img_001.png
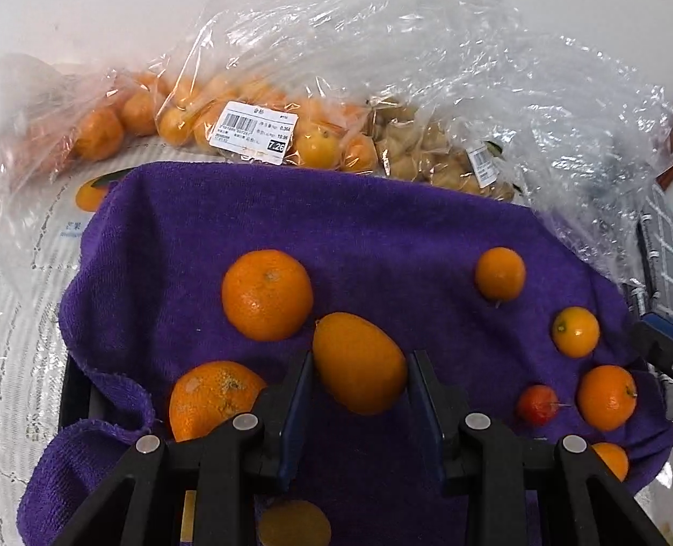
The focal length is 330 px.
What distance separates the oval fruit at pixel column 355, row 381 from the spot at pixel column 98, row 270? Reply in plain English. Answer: Close to 0.11 m.
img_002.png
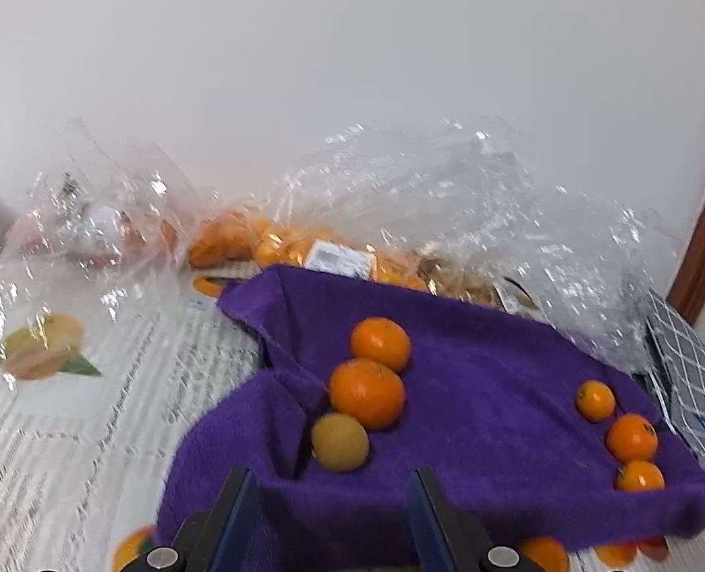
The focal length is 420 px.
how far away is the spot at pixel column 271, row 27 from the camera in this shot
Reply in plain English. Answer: 0.38 m or so.
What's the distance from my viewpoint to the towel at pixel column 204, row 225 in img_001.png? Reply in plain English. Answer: About 0.16 m.
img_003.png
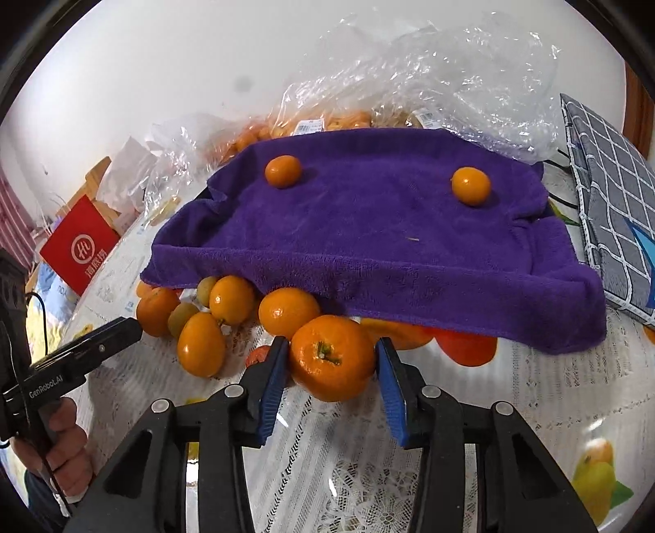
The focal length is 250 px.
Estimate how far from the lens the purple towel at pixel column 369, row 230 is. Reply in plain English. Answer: It's about 0.19 m away.
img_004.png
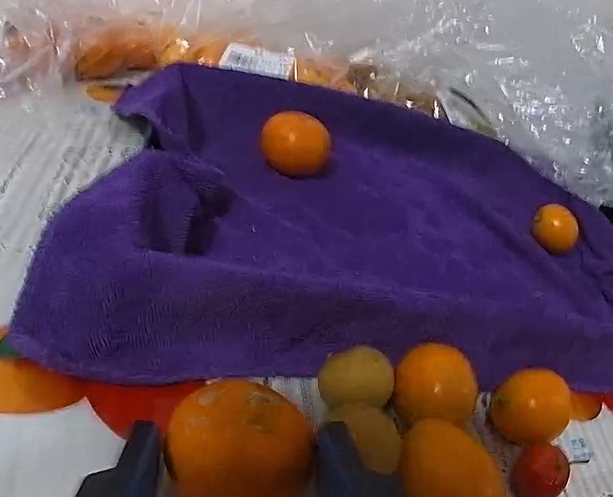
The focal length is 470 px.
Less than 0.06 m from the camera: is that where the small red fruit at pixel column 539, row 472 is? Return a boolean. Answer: False
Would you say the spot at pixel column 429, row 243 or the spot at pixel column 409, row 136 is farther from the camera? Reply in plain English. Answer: My answer is the spot at pixel column 409, row 136.
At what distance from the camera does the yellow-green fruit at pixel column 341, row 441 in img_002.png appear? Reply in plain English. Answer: It's roughly 0.18 m from the lens.
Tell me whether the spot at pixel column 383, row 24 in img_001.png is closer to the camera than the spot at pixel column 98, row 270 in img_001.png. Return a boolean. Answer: False
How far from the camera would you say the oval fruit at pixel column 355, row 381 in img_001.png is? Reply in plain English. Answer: I'd estimate 0.11 m.
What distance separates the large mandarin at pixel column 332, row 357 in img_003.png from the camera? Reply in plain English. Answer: About 0.10 m from the camera.
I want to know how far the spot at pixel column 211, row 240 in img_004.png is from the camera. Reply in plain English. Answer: Somewhere near 0.20 m.
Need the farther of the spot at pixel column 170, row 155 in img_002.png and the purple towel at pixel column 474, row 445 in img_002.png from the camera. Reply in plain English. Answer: I'd go with the spot at pixel column 170, row 155 in img_002.png.
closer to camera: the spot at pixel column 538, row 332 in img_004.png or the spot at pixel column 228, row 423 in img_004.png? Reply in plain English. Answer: It's the spot at pixel column 228, row 423 in img_004.png.
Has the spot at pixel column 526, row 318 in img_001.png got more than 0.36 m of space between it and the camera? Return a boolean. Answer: False
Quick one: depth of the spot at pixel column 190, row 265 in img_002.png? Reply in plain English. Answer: It's about 0.35 m away.
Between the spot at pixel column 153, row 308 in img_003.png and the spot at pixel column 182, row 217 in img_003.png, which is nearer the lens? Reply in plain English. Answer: Going with the spot at pixel column 153, row 308 in img_003.png.
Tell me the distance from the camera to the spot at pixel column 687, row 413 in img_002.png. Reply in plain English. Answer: Roughly 0.33 m.
